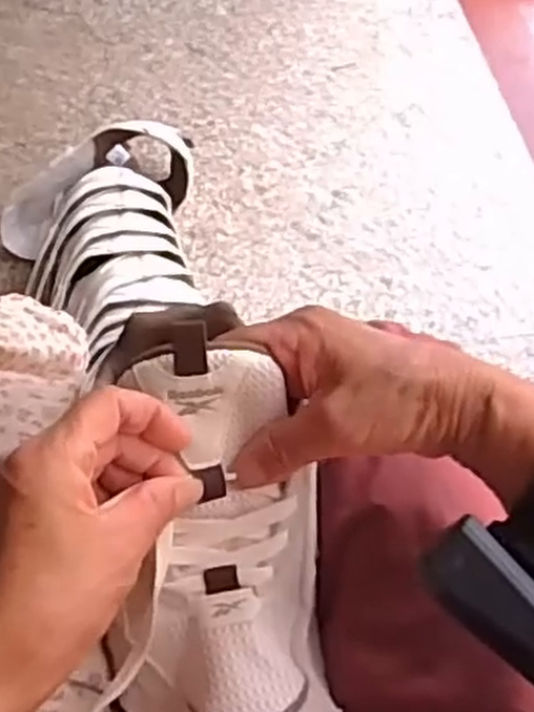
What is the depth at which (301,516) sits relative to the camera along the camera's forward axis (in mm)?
420

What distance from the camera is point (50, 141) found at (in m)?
1.072

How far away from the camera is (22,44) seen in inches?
45.45

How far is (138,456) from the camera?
37.5cm

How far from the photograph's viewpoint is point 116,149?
102.1 centimetres

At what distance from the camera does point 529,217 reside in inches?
41.93

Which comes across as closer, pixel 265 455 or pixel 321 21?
pixel 265 455

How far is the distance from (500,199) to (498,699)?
2.576 ft

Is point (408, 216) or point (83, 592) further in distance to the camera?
point (408, 216)

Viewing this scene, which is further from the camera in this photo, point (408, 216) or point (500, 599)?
point (408, 216)

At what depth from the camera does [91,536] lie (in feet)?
1.069

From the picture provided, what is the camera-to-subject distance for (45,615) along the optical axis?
1.013 feet

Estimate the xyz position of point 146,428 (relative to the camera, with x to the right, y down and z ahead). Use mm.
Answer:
(-53, 31, 370)

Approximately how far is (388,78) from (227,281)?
0.414 m

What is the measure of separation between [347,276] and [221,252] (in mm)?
155

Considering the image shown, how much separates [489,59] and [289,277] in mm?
494

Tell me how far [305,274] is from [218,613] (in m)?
0.648

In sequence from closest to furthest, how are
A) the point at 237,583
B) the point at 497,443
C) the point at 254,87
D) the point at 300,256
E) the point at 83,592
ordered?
1. the point at 83,592
2. the point at 497,443
3. the point at 237,583
4. the point at 300,256
5. the point at 254,87

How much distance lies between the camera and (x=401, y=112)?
3.723 feet

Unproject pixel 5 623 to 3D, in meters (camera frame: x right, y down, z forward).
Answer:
(-0.092, 0.092, 0.304)

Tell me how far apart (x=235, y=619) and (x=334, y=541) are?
7.5cm

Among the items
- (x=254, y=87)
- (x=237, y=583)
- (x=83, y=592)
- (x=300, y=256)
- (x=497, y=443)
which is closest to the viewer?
(x=83, y=592)

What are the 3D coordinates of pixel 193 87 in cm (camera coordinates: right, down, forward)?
(-10.4, -38.3, 114.6)
